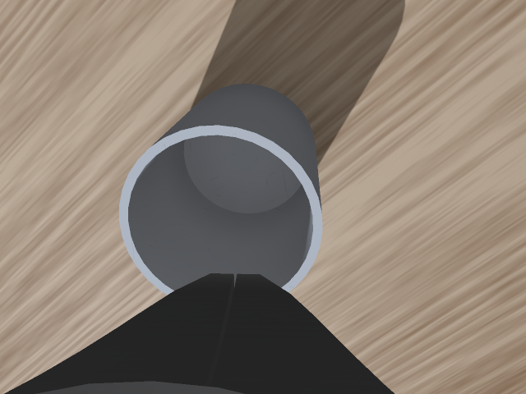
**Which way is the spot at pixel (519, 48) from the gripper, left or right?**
Right.

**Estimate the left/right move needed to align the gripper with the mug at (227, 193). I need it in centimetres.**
Left: 1.7cm.

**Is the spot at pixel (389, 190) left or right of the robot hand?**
Right.

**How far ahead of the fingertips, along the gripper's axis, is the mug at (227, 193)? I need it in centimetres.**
Approx. 13.0cm.

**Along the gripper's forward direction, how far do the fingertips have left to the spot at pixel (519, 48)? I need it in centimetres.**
Approx. 13.1cm.

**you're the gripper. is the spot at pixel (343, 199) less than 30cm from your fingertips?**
Yes.

